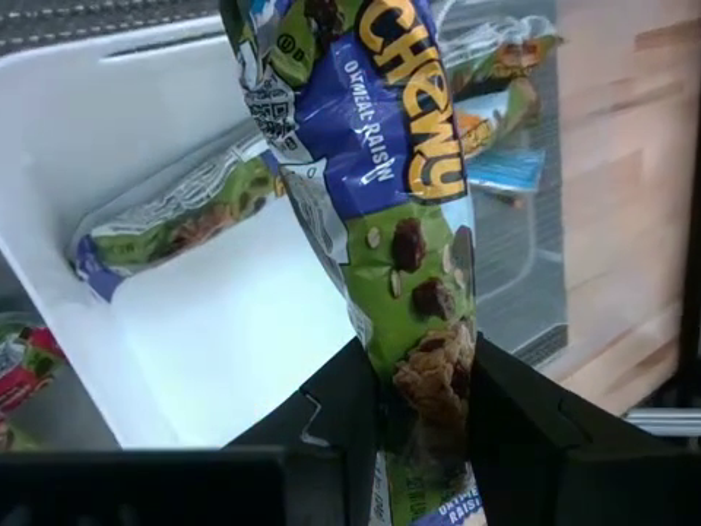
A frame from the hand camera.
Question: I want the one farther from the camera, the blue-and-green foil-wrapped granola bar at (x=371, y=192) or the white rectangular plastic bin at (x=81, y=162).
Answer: The white rectangular plastic bin

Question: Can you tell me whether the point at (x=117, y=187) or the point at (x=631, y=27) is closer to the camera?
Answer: The point at (x=117, y=187)

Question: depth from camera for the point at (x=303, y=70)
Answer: ~0.075m

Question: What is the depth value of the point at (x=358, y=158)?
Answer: ~0.075m

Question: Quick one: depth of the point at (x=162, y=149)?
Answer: ~0.204m

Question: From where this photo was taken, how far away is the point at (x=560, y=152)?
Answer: ~0.328m

